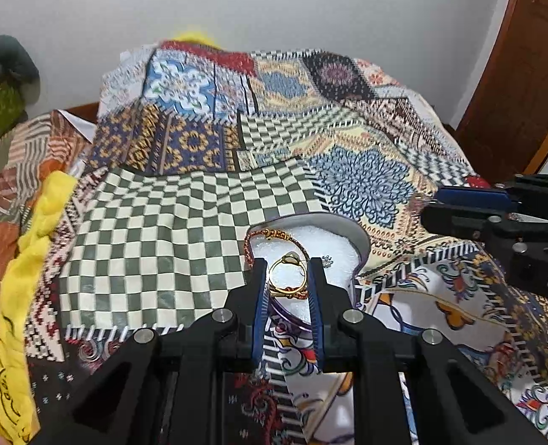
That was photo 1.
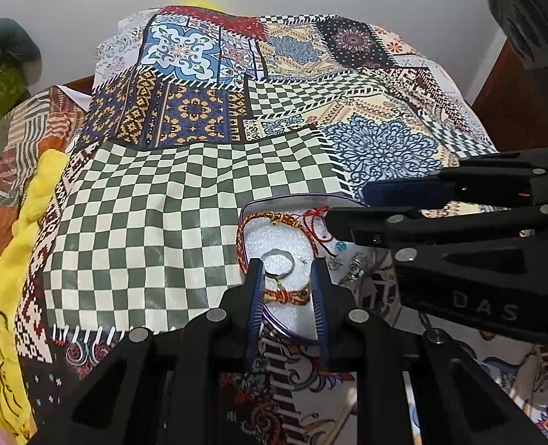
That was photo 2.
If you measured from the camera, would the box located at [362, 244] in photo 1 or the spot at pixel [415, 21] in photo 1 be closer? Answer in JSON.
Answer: {"answer": "box located at [362, 244] in photo 1"}
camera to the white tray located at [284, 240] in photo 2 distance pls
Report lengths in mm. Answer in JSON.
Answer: {"answer_mm": 173}
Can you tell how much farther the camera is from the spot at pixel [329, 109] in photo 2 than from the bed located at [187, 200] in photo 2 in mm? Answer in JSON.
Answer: {"answer_mm": 87}
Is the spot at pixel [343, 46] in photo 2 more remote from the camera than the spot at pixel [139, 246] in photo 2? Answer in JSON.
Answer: {"answer": true}
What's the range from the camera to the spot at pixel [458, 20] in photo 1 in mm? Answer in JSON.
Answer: {"answer_mm": 1002}
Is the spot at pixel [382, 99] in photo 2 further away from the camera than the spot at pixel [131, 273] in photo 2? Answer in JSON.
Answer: {"answer": true}
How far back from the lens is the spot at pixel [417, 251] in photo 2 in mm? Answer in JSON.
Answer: {"answer_mm": 75}
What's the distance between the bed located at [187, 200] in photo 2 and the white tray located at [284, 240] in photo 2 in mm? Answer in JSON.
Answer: {"answer_mm": 87}
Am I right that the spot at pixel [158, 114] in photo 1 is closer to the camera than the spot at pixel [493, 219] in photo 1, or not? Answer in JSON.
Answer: {"answer": false}
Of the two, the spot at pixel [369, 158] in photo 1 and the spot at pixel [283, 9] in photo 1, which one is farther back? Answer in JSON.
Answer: {"answer": "spot at pixel [283, 9] in photo 1"}
